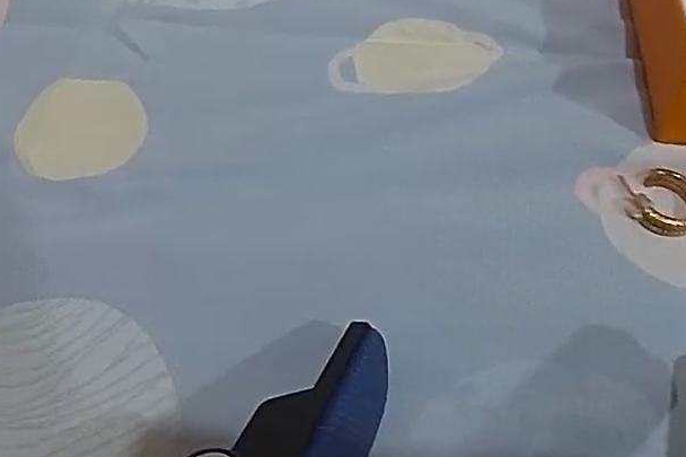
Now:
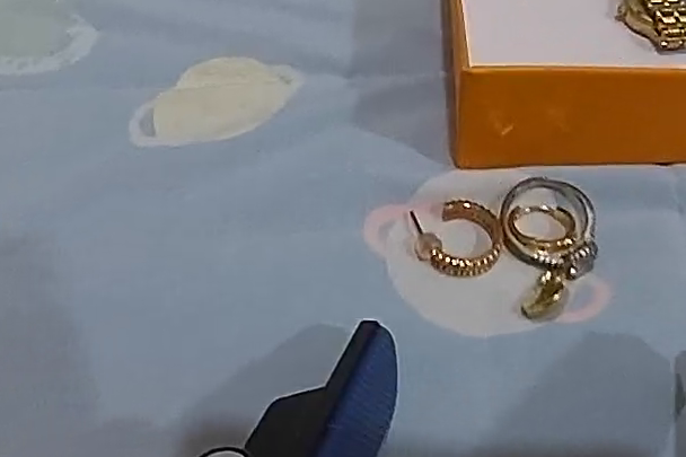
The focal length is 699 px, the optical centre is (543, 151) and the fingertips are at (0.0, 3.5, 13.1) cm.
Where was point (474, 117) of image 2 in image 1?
out of view
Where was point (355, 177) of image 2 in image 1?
[563, 141]
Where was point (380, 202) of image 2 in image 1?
[590, 165]
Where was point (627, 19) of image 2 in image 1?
out of view
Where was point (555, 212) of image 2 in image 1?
out of view
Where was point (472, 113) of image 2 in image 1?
out of view
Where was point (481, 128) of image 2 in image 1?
out of view
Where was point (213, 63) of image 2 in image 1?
[409, 23]
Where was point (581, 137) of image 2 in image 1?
out of view
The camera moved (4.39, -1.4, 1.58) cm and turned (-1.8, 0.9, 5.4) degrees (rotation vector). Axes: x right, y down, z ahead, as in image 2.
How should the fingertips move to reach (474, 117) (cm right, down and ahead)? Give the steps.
Same point in image 1: out of view, so can't triangulate
Estimated depth ≈ 14.6 cm
Right of the camera = (x − centre x) × depth / focal length = (474 − 543) × 14.6 / 699 = -1.4 cm
Down from the camera = (y − centre y) × depth / focal length = (117 − 151) × 14.6 / 699 = -0.7 cm
From the fingertips = (right, down, depth) − fingertips = (-1.4, -0.7, 14.6) − (0.0, 3.5, 13.1) = (-1.4, -4.2, 1.5) cm
Between the fingers? no
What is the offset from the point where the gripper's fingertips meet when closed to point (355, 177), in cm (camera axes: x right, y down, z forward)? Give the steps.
Same point in image 1: (563, 141)
Lens distortion: small
With the camera's turn undone = (563, 141) rotated by (1.8, -0.9, -5.4) degrees = (550, 118)
Parallax in x = 550 − 355 = 195 px
Pixels from centre = 550 − 543 = 7 px
Depth = (focal length × move right − pixels from centre × move ahead) / parallax = (699 × 4.39 − 7 × 1.58) / 195 = (3068.61 − 11.06) / 195 = 3057.55 / 195 = 15.7 cm
Right of the camera = (x − centre x) × depth / focal length = (355 − 543) × 15.7 / 699 = -4.2 cm
Down from the camera = (y − centre y) × depth / focal length = (177 − 151) × 15.7 / 699 = 0.6 cm
From the fingertips = (right, down, depth) − fingertips = (-4.2, 0.6, 15.7) − (0.0, 3.5, 13.1) = (-4.2, -2.9, 2.6) cm
Between the fingers? no
